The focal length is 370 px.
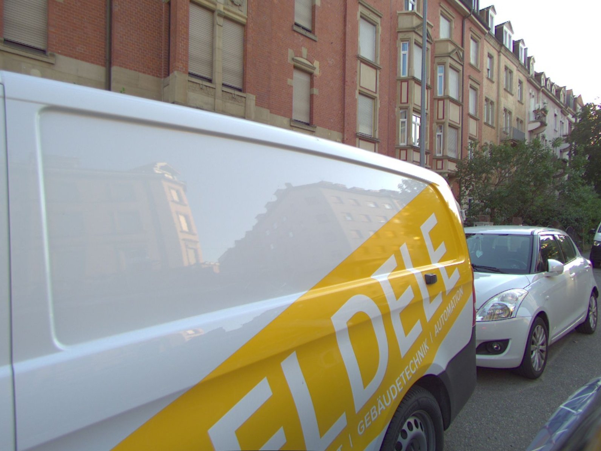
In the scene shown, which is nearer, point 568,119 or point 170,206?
point 170,206

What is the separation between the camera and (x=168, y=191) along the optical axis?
1103mm

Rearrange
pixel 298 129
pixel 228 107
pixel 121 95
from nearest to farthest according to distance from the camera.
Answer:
1. pixel 121 95
2. pixel 228 107
3. pixel 298 129

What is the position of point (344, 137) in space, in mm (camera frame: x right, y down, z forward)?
(202, -397, 1766)

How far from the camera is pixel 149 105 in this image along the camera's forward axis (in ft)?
3.60

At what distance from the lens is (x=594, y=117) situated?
124 ft

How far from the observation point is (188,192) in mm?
1160

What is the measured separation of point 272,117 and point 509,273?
3722 mm

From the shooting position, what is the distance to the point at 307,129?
1606mm

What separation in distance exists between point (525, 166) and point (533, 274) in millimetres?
13790

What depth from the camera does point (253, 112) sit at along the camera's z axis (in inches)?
53.4

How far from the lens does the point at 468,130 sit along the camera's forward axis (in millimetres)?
26512

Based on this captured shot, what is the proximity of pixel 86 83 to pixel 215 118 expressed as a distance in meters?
0.57

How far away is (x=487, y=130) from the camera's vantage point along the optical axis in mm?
29308

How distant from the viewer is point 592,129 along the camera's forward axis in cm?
3441

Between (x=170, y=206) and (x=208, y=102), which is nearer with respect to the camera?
(x=170, y=206)

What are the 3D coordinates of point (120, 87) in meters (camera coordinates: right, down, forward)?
(-0.53, -0.39, 1.05)

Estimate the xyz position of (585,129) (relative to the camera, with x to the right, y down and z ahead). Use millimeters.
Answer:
(27357, -8902, 38210)

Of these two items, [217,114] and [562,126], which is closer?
[217,114]

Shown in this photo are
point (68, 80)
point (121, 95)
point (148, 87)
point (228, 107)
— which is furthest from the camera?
point (228, 107)

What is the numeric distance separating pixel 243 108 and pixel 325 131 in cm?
47

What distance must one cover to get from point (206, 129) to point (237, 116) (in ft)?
0.59

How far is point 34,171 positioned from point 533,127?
4395 cm
